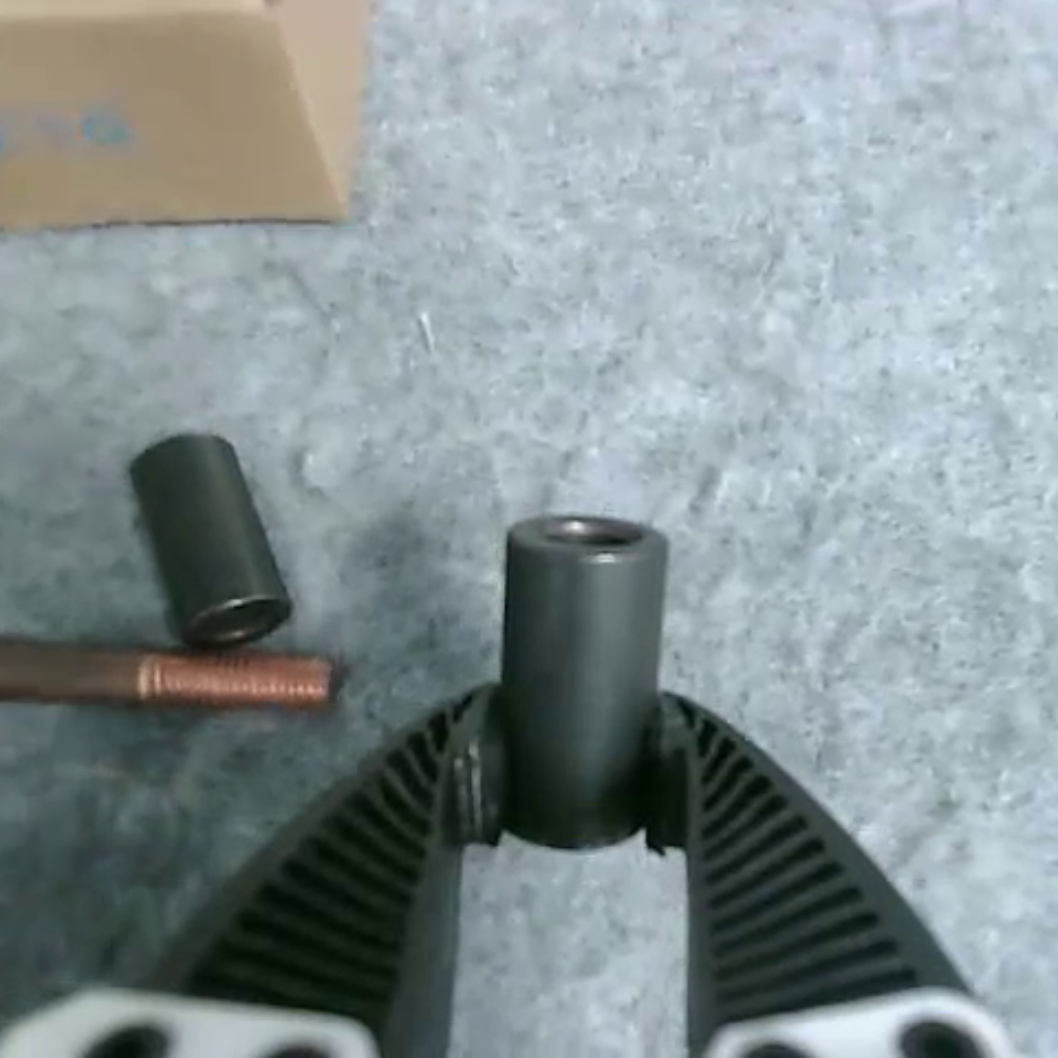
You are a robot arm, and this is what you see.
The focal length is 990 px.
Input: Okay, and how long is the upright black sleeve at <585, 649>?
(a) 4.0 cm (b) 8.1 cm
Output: a
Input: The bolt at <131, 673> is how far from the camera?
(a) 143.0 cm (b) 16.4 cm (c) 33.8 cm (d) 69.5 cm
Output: b
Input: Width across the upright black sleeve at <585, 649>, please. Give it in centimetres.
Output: 1.9 cm
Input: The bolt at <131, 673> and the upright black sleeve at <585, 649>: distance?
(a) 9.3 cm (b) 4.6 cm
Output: a
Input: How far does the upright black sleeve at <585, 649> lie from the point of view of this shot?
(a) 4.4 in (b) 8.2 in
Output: a
